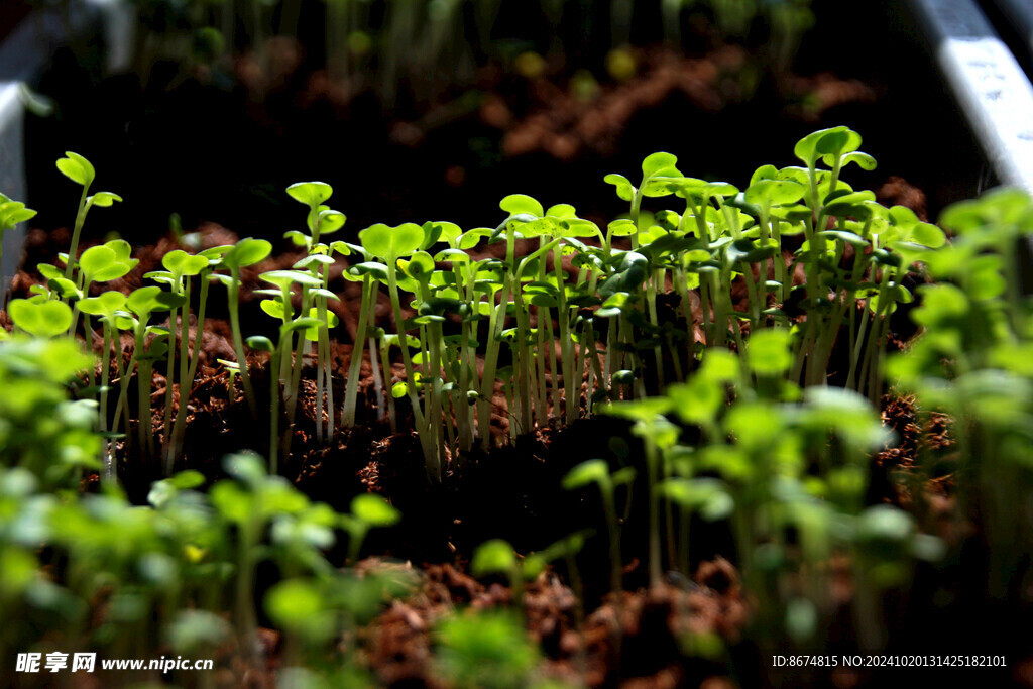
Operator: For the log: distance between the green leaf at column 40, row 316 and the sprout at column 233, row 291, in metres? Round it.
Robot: 0.04m.
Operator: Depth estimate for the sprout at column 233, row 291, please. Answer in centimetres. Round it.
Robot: 26cm.
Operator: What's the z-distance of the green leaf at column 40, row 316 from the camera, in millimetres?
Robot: 227mm.
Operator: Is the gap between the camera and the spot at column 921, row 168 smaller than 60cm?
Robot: Yes.
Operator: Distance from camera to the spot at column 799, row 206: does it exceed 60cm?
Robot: No.
